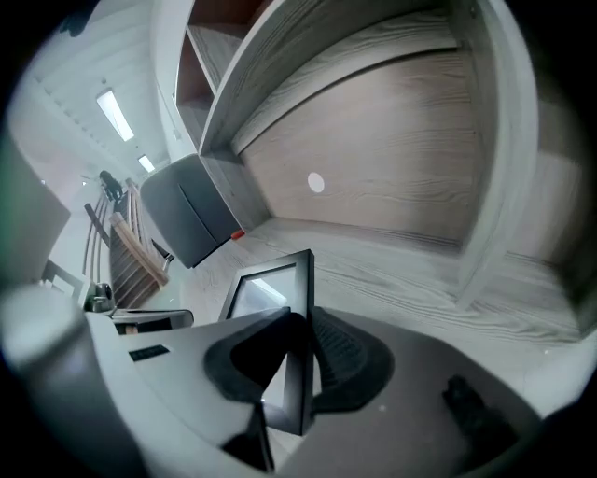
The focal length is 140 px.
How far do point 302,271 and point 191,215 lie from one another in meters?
0.60

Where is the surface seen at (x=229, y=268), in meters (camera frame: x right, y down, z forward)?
(-0.211, 0.085, 0.377)

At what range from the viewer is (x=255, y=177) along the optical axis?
48.1cm

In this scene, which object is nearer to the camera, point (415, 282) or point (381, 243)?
point (415, 282)

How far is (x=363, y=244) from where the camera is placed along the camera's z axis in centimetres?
26.2

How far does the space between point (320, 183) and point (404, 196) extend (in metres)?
0.18

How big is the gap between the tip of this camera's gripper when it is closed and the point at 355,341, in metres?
0.06

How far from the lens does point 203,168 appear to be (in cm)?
48.0

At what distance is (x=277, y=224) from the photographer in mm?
495

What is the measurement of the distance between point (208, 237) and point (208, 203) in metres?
0.16

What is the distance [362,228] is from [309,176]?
0.17 meters

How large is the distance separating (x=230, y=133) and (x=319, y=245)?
1.358 feet

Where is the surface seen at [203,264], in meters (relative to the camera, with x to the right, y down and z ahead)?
(-0.370, 0.097, 0.465)

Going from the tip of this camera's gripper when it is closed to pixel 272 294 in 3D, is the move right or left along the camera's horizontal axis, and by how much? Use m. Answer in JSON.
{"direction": "left", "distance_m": 0.022}

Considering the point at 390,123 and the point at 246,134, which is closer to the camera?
the point at 390,123

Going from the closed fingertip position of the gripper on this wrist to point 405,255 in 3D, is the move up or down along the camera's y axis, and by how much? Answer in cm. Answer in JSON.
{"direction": "up", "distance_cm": 2.6}

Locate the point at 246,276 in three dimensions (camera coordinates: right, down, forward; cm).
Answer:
(-6.5, 4.4, 15.6)

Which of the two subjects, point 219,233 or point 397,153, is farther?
point 219,233

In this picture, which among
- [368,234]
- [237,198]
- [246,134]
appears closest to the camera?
[368,234]

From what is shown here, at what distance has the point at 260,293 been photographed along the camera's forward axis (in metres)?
0.14

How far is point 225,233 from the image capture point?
651mm

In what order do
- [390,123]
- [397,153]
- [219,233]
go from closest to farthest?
[390,123], [397,153], [219,233]

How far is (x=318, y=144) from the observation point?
0.25 m

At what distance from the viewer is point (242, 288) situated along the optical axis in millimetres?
151

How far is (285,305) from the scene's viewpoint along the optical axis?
0.12 metres

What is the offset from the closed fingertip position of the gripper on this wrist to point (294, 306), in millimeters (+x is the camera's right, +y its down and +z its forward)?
(0, 7, 12)

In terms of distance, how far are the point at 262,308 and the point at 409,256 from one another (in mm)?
230
